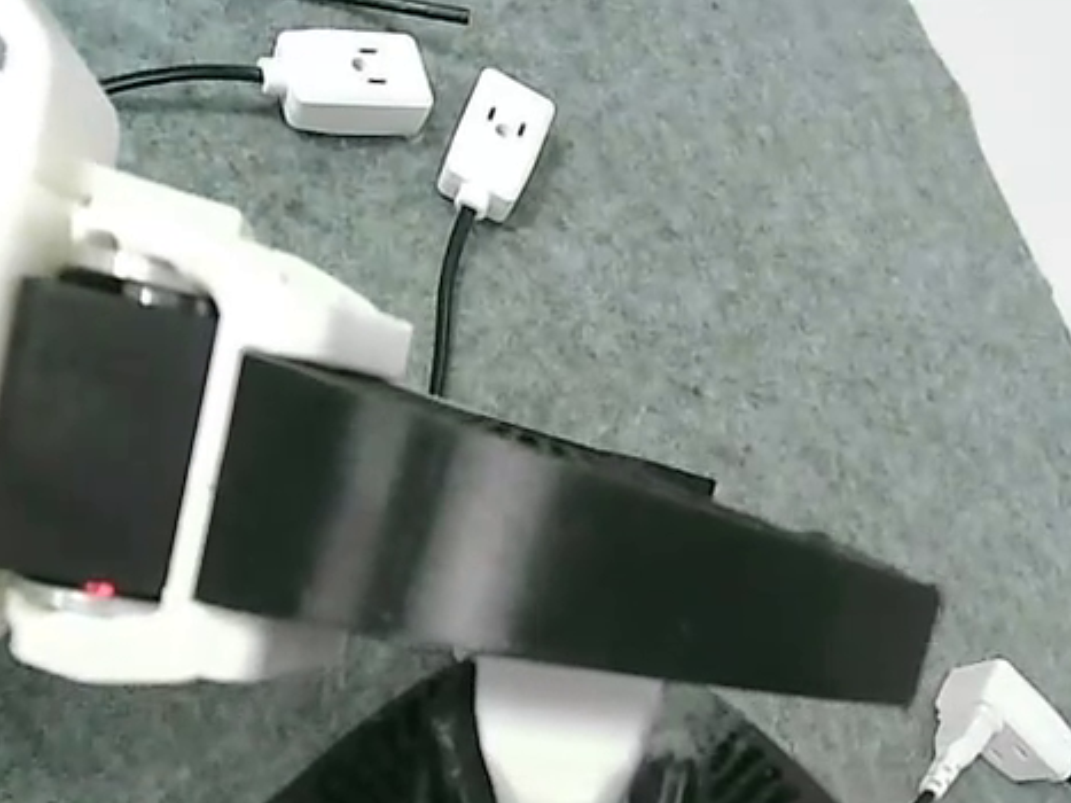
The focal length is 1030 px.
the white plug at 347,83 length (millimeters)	55
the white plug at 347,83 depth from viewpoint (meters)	0.352
